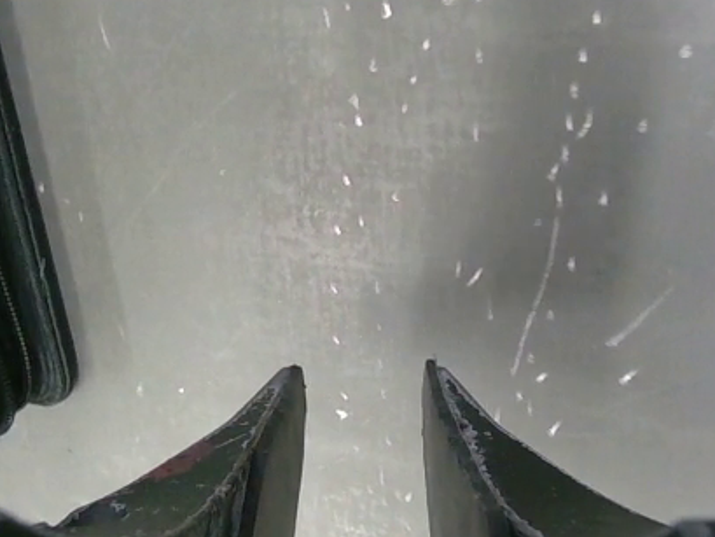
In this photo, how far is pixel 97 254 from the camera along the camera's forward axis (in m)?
0.205

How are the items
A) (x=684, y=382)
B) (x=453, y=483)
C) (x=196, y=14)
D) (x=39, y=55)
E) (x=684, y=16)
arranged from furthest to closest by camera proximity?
(x=39, y=55) → (x=196, y=14) → (x=684, y=382) → (x=684, y=16) → (x=453, y=483)

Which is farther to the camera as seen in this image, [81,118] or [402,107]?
[81,118]

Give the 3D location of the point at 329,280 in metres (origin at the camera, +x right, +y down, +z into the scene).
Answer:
(-0.007, 0.003, 0.173)

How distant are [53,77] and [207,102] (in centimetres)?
5.1

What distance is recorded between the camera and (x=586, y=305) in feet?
0.478

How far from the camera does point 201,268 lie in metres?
0.189

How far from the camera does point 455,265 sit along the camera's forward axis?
15.6 cm

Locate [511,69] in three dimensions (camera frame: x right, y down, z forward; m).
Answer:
(0.031, -0.040, 0.137)

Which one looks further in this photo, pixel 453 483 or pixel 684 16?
pixel 684 16

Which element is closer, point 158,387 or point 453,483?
point 453,483

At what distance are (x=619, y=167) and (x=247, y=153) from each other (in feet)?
0.287

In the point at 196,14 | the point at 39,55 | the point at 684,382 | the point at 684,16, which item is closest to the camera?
the point at 684,16

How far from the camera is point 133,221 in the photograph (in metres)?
0.195

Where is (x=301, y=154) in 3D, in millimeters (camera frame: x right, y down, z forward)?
(-13, -27, 164)

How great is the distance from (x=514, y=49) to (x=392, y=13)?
0.027m

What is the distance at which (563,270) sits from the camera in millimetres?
145

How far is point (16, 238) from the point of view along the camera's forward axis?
205 mm

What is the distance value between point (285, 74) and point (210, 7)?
0.079ft

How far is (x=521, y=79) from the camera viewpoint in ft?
0.448

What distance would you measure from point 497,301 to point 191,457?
84mm

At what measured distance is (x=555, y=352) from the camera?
0.500ft
